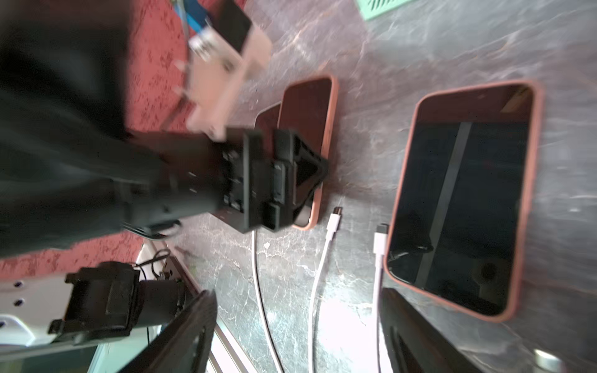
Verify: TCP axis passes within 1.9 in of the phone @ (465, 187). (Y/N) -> N
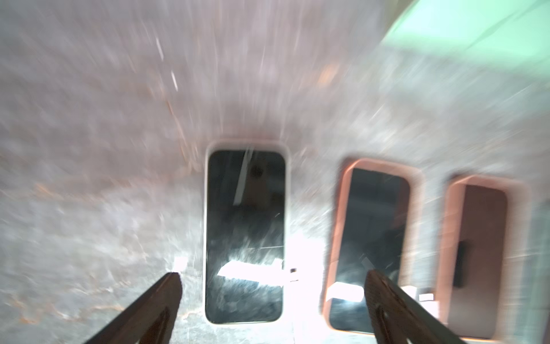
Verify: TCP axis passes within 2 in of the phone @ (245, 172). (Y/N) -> Y
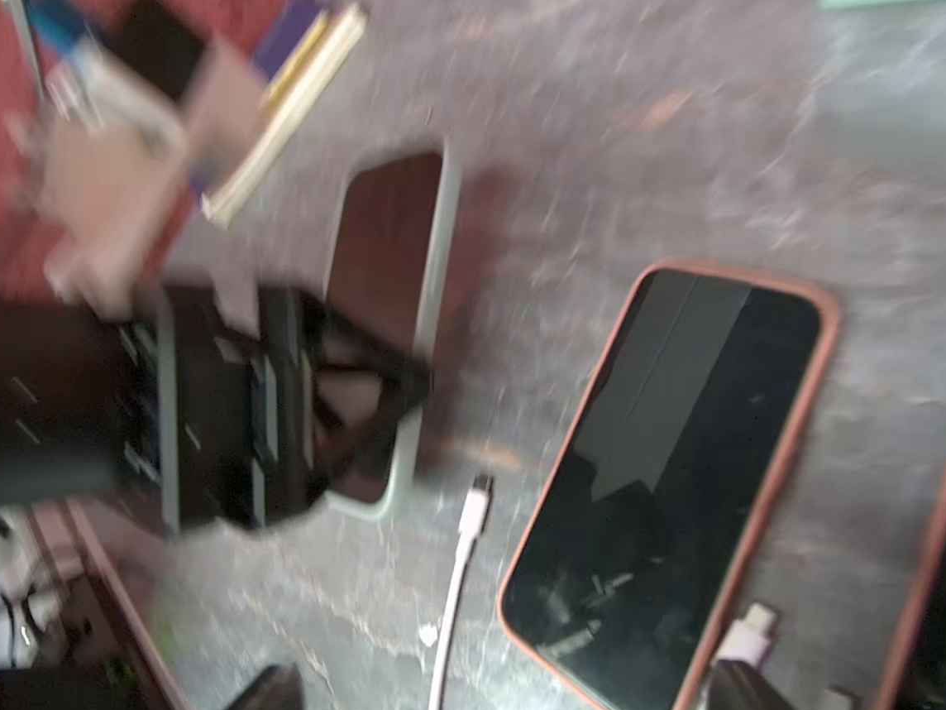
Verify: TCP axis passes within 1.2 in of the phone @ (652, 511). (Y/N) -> N
